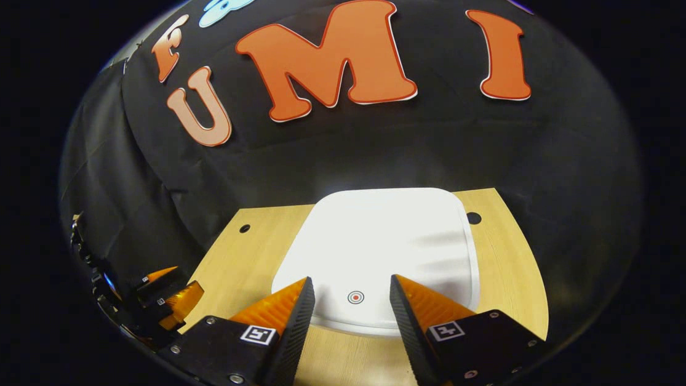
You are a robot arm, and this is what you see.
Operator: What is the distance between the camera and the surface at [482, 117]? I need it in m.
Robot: about 0.350 m
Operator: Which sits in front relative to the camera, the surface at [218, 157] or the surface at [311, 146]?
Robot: the surface at [311, 146]
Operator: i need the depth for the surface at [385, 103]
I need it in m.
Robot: about 0.379 m
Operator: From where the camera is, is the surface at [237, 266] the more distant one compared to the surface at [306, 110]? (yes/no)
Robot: yes
